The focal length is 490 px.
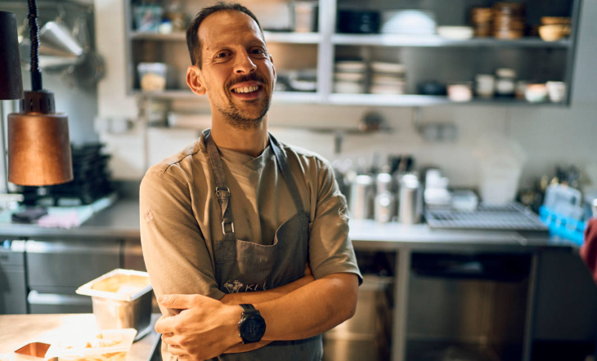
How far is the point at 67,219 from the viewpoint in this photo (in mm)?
2742

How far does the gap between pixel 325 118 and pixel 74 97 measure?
165cm

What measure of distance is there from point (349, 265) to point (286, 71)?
1938mm

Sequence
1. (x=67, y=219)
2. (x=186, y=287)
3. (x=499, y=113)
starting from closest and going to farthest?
(x=186, y=287) → (x=67, y=219) → (x=499, y=113)

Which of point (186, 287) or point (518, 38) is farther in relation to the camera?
point (518, 38)

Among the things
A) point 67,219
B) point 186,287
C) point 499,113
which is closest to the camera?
point 186,287

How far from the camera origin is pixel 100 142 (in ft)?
11.0

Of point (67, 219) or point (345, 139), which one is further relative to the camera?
point (345, 139)

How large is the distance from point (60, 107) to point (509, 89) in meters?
2.84

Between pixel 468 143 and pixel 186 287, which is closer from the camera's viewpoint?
pixel 186 287

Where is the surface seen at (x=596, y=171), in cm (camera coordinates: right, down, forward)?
(196, -6, 324)

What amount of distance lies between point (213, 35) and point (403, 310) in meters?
1.83

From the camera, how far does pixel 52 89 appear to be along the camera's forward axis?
10.6 ft

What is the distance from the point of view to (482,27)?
9.42 feet

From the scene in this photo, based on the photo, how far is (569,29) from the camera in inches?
108

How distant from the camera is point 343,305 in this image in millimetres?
1397

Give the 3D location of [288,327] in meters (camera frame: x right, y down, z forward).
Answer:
(-0.03, 0.38, 1.29)

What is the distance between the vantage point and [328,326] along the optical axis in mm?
1372

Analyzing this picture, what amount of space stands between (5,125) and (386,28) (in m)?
2.48

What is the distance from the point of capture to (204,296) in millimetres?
1254

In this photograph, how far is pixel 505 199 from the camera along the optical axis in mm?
3189

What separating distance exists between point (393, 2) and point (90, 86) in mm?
2034

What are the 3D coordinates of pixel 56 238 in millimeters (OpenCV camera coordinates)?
(-1295, 313, 2648)
